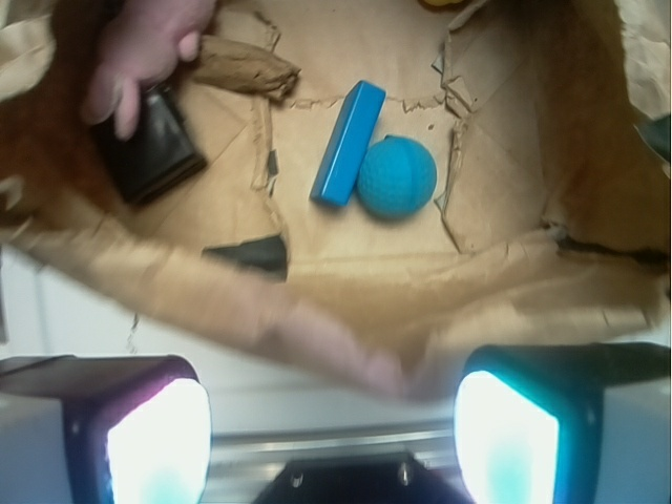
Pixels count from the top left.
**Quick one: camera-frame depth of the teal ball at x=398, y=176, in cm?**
roughly 16.4 cm

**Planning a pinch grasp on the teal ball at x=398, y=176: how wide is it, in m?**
roughly 0.038 m

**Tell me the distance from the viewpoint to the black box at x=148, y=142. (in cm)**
roughly 16.9 cm

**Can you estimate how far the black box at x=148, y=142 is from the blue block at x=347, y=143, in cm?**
roughly 9.9 cm

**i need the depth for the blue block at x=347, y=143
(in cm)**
roughly 16.8 cm

